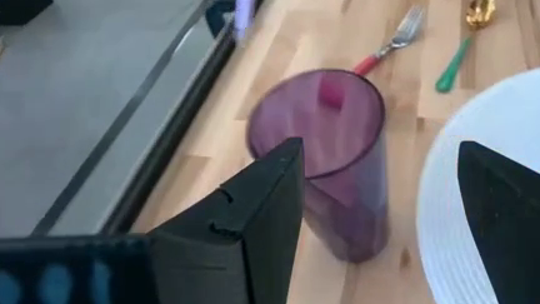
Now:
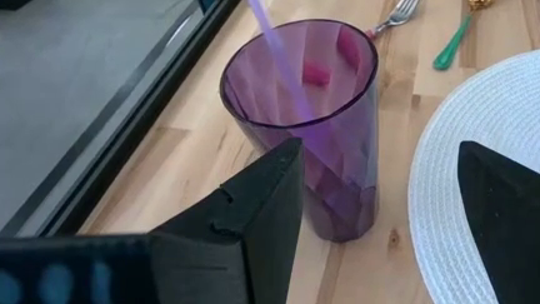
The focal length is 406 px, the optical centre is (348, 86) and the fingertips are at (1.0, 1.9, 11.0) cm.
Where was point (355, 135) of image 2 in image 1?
[365, 158]
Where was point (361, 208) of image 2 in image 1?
[374, 229]
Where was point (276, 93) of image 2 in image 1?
[292, 120]
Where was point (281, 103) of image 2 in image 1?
[296, 130]
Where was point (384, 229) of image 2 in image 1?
[396, 249]
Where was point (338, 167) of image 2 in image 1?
[349, 188]
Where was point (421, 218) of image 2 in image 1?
[429, 237]
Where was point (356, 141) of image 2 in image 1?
[366, 164]
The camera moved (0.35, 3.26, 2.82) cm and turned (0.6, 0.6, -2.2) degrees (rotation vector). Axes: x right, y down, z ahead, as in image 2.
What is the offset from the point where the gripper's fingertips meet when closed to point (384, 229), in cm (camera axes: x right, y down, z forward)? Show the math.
In image 1: (396, 249)
Lens distortion: small
Corrected for the turn = (396, 249) rotated by (-0.6, -0.6, 2.2) degrees = (386, 255)
Shift in y = 255 - 229 = 26 px
Pixels from centre = 255 - 86 = 169 px
Depth = (focal length * move down - pixels from centre * move ahead) / shift = (406 * 3.26 - 169 * 2.82) / 26 = (1323.56 - 476.58) / 26 = 846.98 / 26 = 32.6 cm
Right of the camera = (x - centre x) * depth / focal length = (384 - 348) * 32.6 / 406 = 2.9 cm
Down from the camera = (y - centre y) * depth / focal length = (229 - 86) * 32.6 / 406 = 11.5 cm
Offset = (right, down, depth) - fingertips = (2.9, 11.5, 32.6) - (1.0, 1.9, 11.0) = (1.9, 9.6, 21.6) cm
Between the fingers? no
